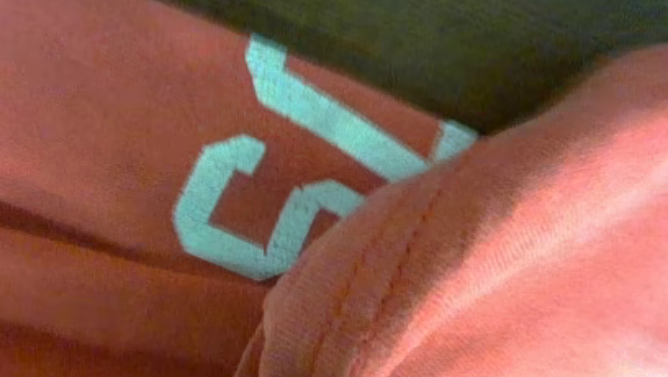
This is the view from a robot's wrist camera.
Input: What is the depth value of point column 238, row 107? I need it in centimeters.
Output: 11.6
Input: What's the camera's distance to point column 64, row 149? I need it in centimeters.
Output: 11.2
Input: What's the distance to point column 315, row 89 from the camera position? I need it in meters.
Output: 0.117
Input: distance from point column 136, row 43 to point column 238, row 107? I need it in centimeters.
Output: 2.5
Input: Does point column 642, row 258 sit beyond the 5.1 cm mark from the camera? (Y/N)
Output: Y
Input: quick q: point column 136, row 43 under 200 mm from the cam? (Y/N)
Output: Y
